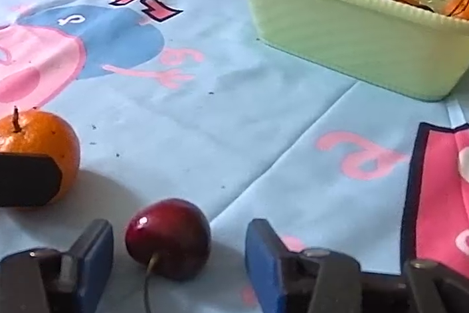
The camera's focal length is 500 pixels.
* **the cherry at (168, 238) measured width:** 1.0 inches
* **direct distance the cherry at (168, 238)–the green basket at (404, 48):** 6.6 inches
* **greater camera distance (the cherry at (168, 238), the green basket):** the green basket
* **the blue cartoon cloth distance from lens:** 12.3 inches
